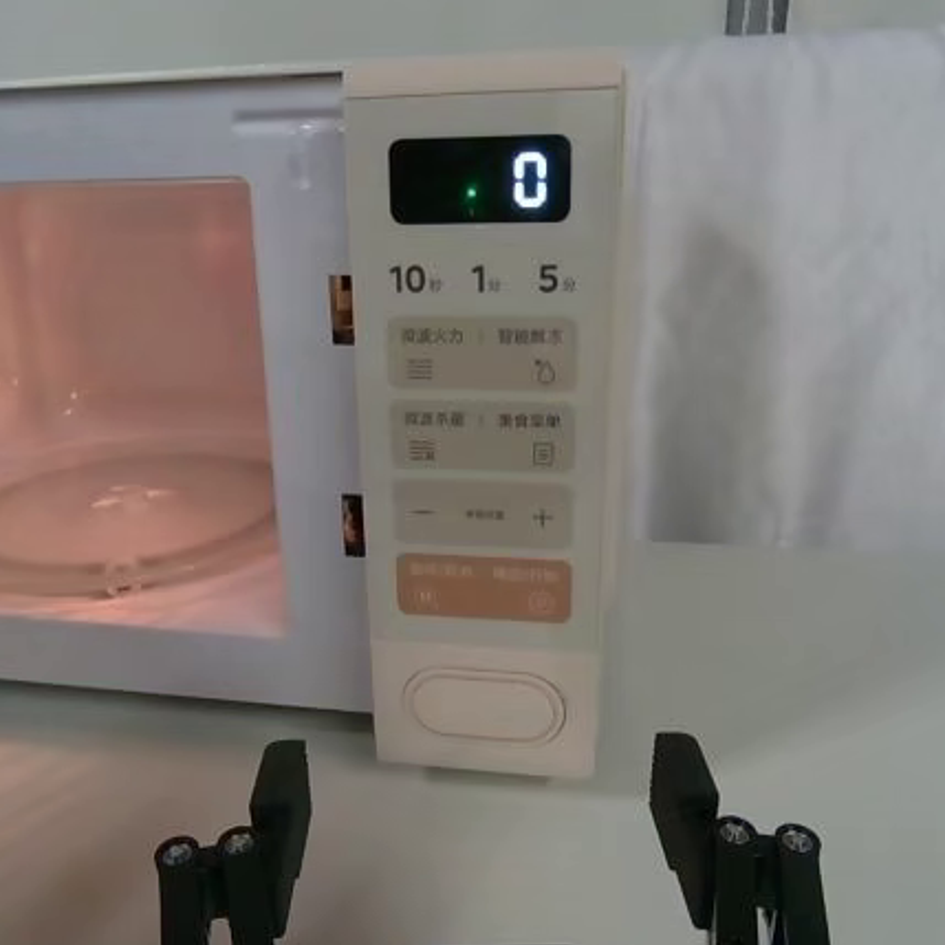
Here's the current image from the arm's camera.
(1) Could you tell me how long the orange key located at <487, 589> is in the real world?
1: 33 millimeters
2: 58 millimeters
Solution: 2
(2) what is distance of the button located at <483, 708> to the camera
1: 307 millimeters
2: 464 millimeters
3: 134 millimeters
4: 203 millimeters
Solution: 1
